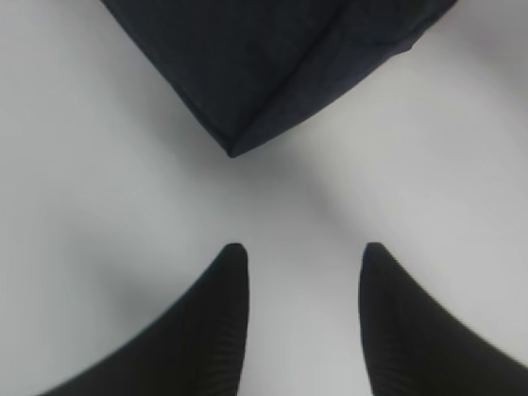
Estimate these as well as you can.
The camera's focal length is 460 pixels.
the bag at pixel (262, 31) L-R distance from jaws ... left: 1.2 cm
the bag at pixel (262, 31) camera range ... 13.3 cm
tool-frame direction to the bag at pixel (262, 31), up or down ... up
